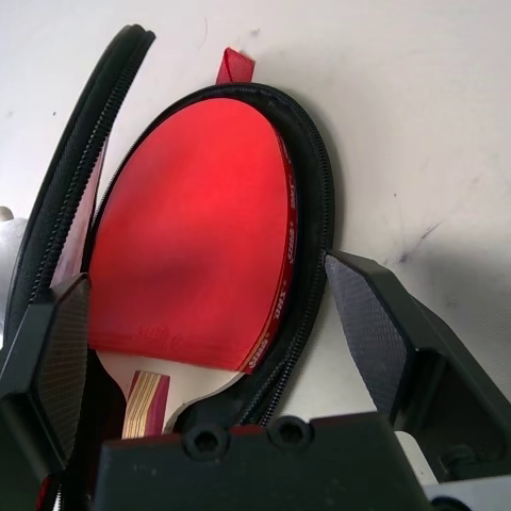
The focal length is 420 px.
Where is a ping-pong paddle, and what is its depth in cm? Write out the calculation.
Position in the image: (211, 196)
Endpoints: (190, 402), (195, 103)
Size in pixels = sqrt((195 - 190)^2 + (402 - 103)^2) = 299 px
Physical size ≈ 16.9 cm
Depth = focal length * physical size / size in pixels = 420 * 16.9 / 299 = 23.7 cm
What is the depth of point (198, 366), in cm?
20.7
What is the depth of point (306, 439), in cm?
6.3
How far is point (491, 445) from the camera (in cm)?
7.1
